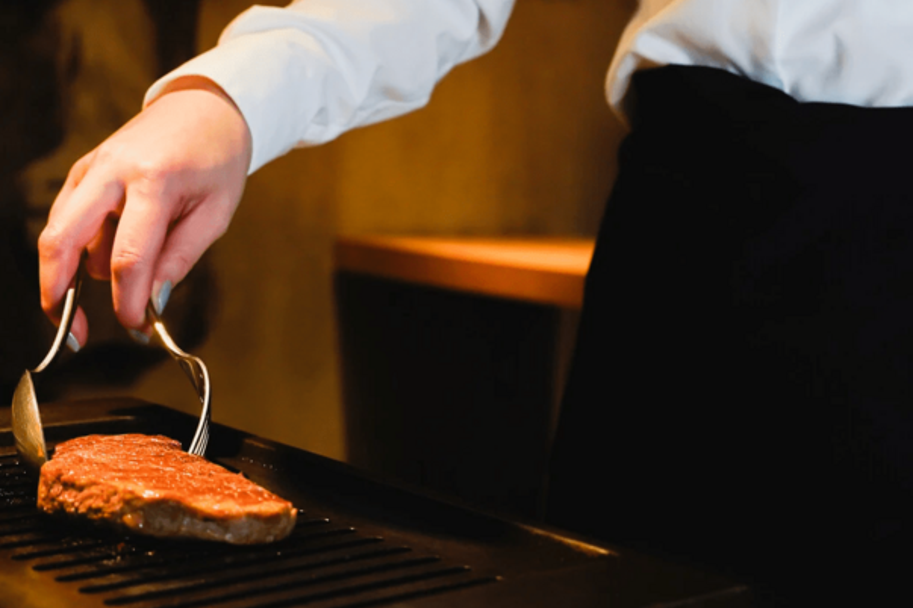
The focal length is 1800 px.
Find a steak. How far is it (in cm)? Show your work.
Location: (159, 492)
Edge pixels: (46, 466), (294, 519)
Size in pixels = sqrt((294 - 46)^2 + (519 - 466)^2) = 254 px
Actual size ≈ 11.7 cm
Depth = focal length * actual size / size in pixels = 1800 * 11.7 / 254 = 82.9 cm
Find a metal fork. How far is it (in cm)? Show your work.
Location: (193, 374)
Edge pixels: (153, 298), (208, 445)
Size in pixels = sqrt((208 - 153)^2 + (445 - 298)^2) = 157 px
Actual size ≈ 8.4 cm
Depth = focal length * actual size / size in pixels = 1800 * 8.4 / 157 = 96.3 cm
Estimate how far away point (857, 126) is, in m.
0.94
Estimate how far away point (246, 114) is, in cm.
100.9
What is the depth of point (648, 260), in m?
1.03
